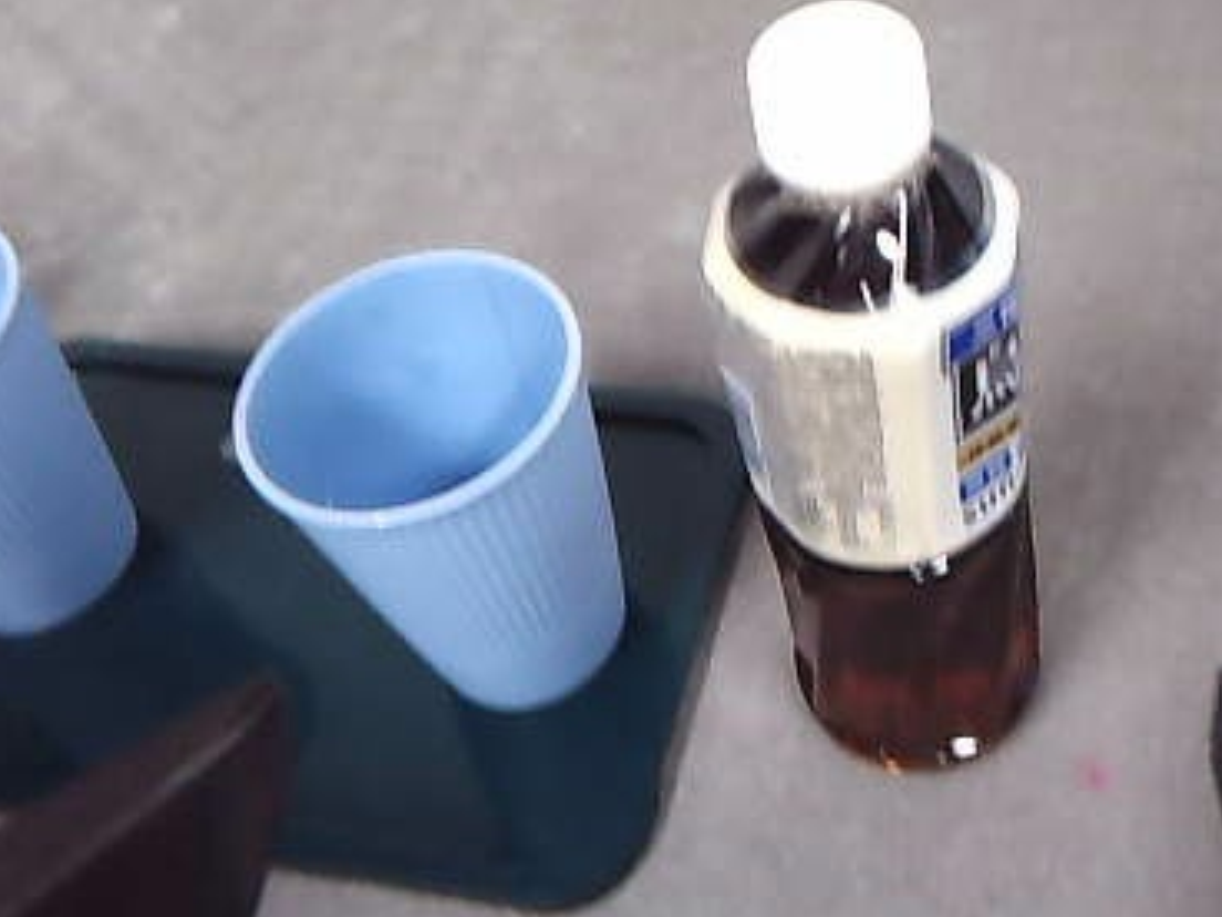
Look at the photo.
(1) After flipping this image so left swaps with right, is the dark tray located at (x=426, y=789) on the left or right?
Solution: Right
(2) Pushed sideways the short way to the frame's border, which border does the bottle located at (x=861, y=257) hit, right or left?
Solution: Right
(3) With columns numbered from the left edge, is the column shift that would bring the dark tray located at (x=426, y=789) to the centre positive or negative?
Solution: Positive
